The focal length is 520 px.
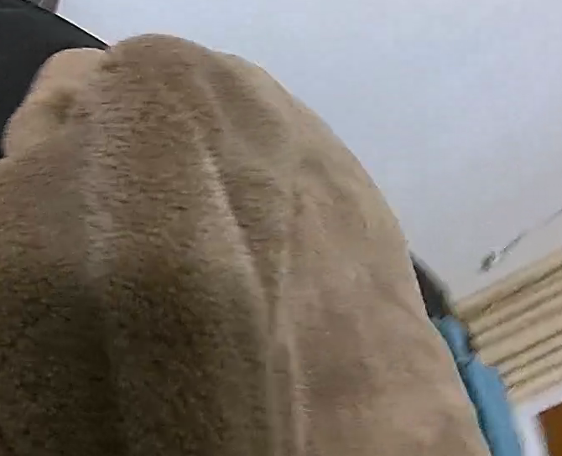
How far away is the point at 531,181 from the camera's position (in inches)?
50.27

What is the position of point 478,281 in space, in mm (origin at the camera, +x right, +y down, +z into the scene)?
(626, 148, 1537)

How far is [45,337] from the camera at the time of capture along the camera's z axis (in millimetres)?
65

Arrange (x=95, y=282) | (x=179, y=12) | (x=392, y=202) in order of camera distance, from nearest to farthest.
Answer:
(x=95, y=282), (x=179, y=12), (x=392, y=202)

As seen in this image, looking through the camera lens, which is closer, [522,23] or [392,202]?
[522,23]

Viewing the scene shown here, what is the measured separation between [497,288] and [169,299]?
5.378ft

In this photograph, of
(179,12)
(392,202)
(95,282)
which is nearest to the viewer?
(95,282)

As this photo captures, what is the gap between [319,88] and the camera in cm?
102.6

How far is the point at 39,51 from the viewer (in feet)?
0.824

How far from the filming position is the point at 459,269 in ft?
4.874

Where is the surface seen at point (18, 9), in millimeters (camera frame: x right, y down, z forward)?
(-143, -132, 253)

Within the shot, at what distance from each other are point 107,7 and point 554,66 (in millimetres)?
961

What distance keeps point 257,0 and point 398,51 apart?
299 mm

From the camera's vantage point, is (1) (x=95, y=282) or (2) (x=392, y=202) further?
(2) (x=392, y=202)

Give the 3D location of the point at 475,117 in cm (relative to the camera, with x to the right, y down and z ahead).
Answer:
(45.6, -25.8, 112.2)

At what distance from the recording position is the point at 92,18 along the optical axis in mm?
844

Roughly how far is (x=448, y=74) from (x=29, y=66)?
0.972 m

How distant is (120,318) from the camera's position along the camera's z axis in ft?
0.222

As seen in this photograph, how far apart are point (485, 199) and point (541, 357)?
0.507 meters

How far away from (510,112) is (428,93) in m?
0.232

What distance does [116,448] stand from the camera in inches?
2.46

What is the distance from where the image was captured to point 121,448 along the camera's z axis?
0.062m
